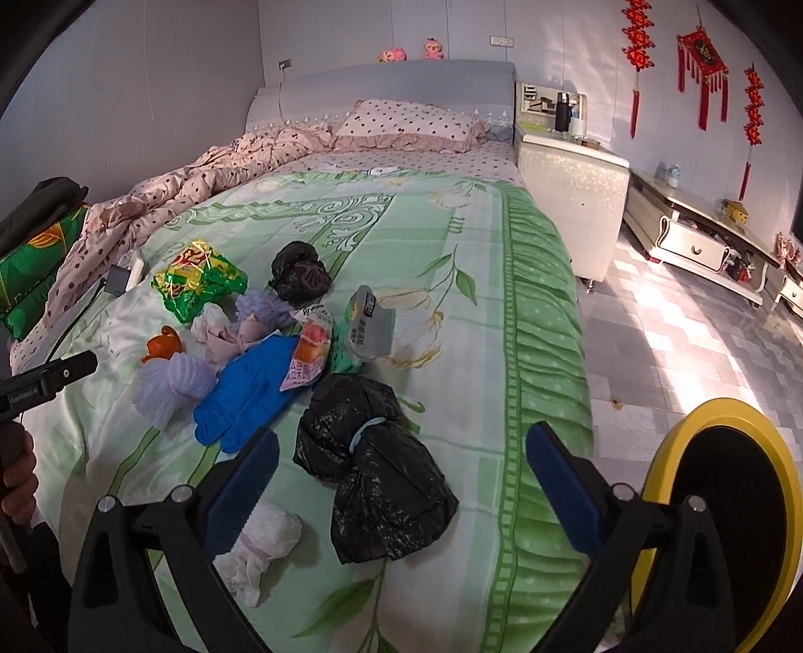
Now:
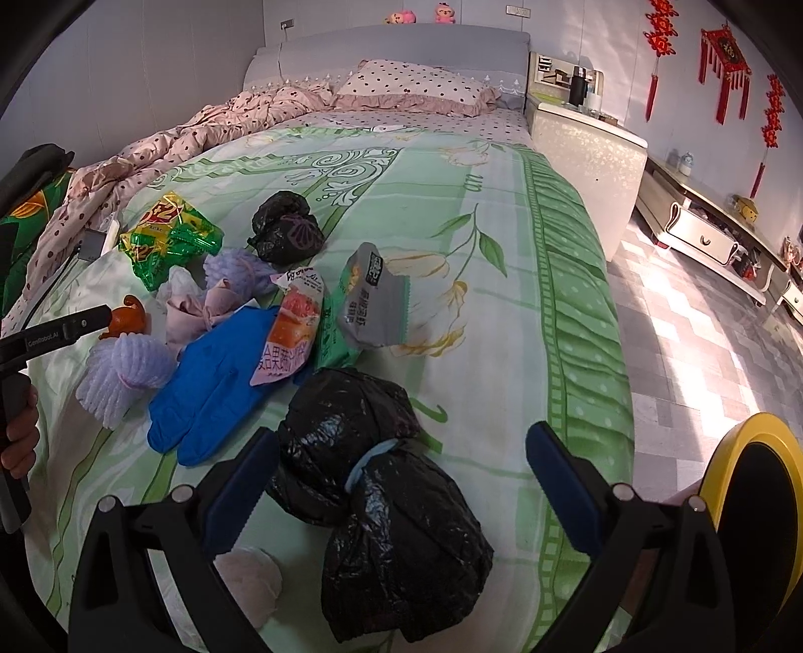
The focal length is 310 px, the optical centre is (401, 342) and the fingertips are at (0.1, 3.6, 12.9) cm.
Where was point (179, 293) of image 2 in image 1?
[215, 324]
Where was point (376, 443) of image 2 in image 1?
[370, 418]
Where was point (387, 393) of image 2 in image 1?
[379, 389]
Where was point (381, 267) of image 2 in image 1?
[374, 304]
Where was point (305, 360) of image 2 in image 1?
[322, 371]
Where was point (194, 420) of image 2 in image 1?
[235, 419]
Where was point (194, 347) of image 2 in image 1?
[232, 366]
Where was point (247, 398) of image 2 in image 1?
[277, 400]
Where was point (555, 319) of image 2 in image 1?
[516, 335]
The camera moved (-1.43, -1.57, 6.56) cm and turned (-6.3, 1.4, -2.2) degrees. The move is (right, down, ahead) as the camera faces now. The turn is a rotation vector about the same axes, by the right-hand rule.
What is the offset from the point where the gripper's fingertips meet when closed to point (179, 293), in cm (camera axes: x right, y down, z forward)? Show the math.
Same point in image 1: (215, 324)
Lens distortion: too large to triangulate
Depth by eye: about 22.2 cm
Right of the camera: about -19.8 cm
Down from the camera: about -4.4 cm
Offset = (right, down, depth) - fingertips = (-19.8, -4.4, 22.2) - (0.1, 3.6, 12.9) = (-19.9, -8.0, 9.3) cm
Is that point where the fingertips would close? no
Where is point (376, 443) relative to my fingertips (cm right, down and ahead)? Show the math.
Same point in image 1: (370, 418)
Lens distortion: small
Corrected for the turn = (370, 418) rotated by (6.3, -1.4, 2.2) degrees = (361, 381)
Shift in y = 381 - 443 = -62 px
Pixels from centre = 381 - 342 = 39 px
Depth = (focal length * move down - pixels from centre * move ahead) / shift = (310 * (-1.57) - 39 * 6.56) / (-62) = (-486.7 - 255.84) / (-62) = -742.54 / (-62) = 12.0 cm
Right of the camera: about -1.0 cm
Down from the camera: about 4.1 cm
Offset = (right, down, depth) - fingertips = (-1.0, 4.1, 12.0) - (0.1, 3.6, 12.9) = (-1.1, 0.5, -0.9) cm
Is that point where the fingertips would close? yes
